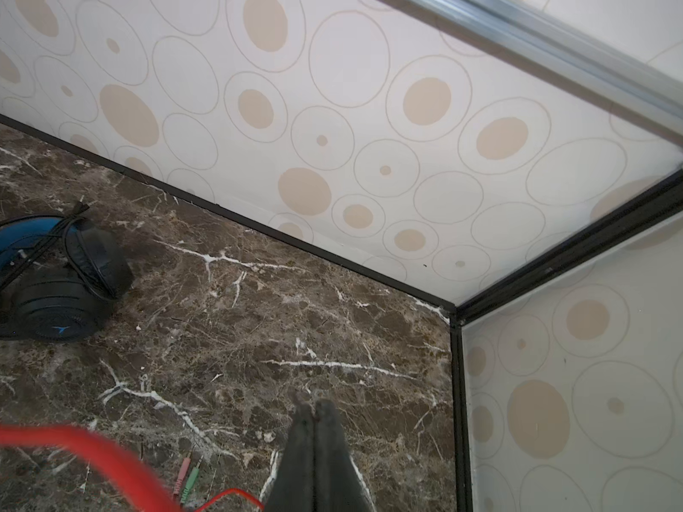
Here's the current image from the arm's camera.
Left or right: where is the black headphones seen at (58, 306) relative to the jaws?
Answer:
Left.
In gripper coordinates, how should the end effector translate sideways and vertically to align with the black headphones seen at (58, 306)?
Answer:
Left 11.7 inches, down 4.6 inches.
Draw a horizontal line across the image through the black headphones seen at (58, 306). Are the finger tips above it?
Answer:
No.
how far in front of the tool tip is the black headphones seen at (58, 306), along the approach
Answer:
Roughly 8.4 inches.
